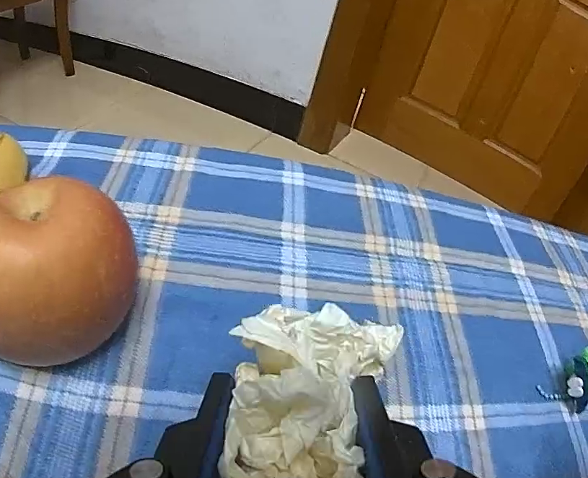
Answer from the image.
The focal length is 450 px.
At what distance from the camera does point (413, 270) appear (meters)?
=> The estimated depth of point (413, 270) from the camera is 0.24 metres.
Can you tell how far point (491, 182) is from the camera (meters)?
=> From the lens, point (491, 182) is about 1.40 metres away.
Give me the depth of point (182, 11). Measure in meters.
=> Judging by eye, point (182, 11) is 1.29 metres from the camera.
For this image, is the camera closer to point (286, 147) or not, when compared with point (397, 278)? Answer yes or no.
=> No
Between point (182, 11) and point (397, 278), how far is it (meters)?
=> The real-world distance between point (397, 278) and point (182, 11) is approximately 1.37 metres.
